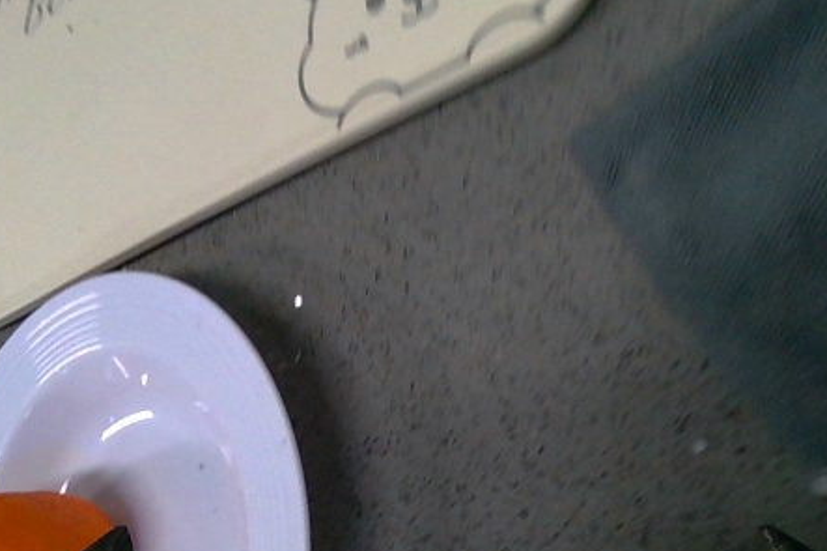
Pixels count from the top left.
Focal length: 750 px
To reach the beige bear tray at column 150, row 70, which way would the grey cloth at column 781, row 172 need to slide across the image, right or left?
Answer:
left
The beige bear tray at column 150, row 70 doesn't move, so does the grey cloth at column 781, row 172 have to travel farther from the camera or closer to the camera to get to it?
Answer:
farther
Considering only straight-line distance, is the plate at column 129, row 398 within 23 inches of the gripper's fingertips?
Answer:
yes
